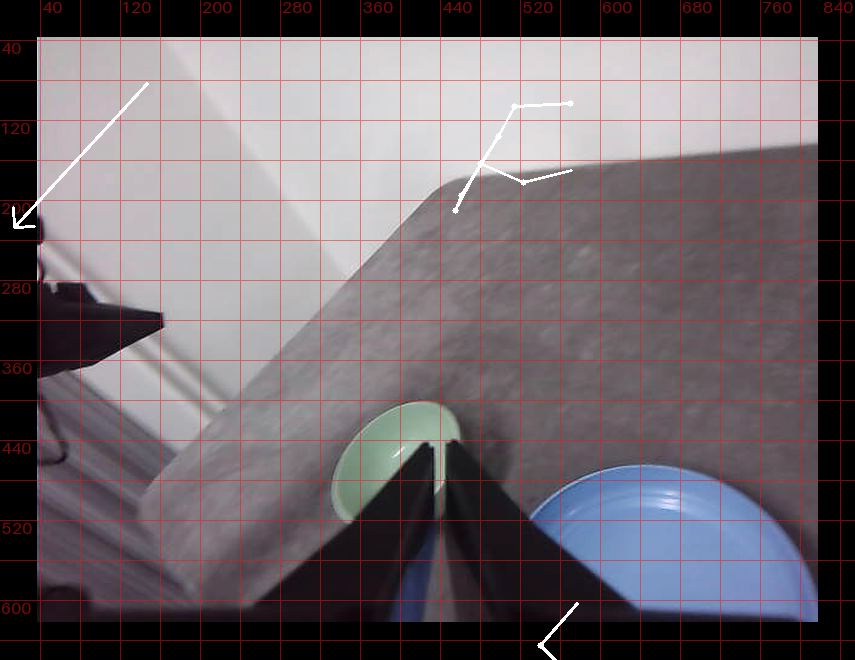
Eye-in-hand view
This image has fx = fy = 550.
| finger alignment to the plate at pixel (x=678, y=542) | Right by 170 mm and down by 211 mm. |
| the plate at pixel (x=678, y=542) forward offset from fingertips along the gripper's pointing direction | 205 mm. |
